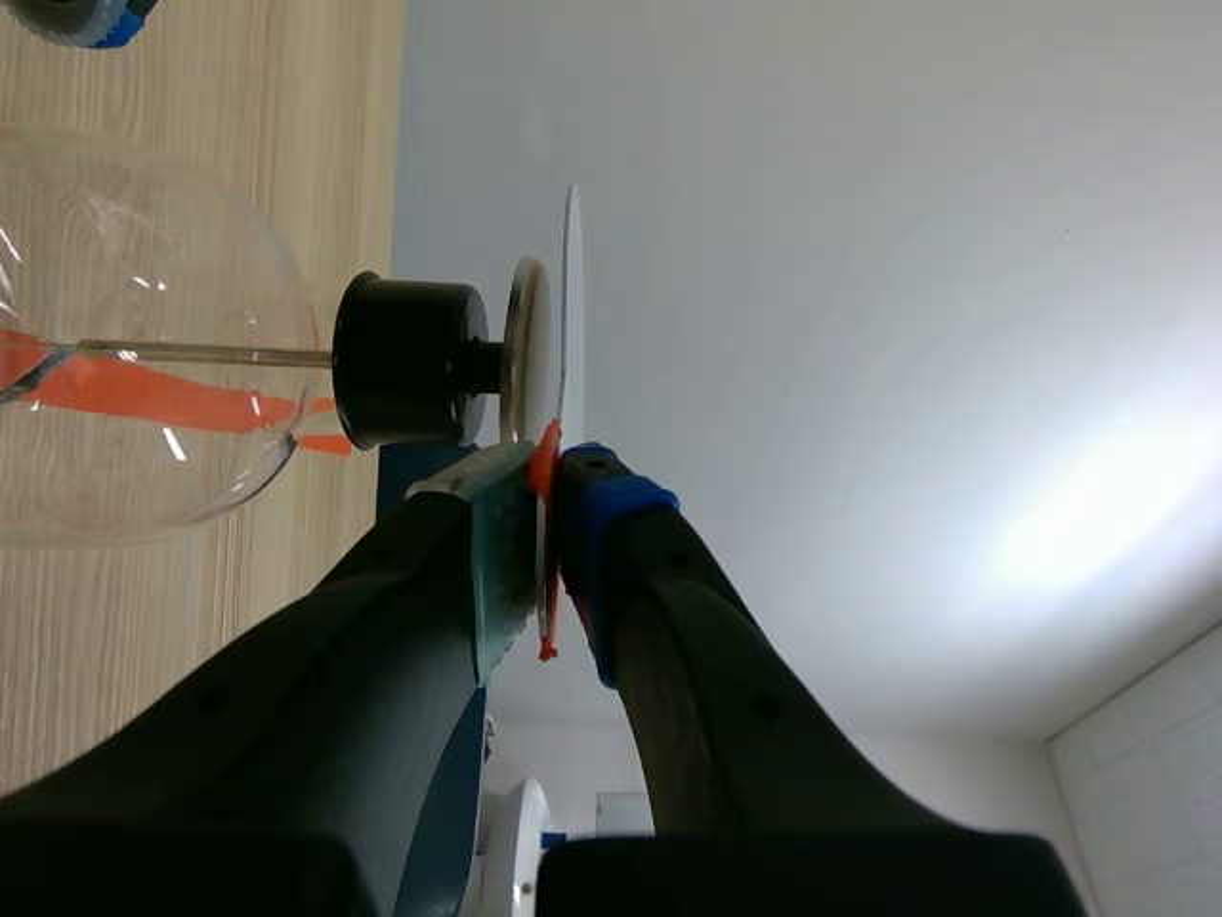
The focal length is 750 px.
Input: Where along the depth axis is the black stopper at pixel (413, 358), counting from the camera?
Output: 14.9 cm
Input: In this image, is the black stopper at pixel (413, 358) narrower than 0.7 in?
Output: no
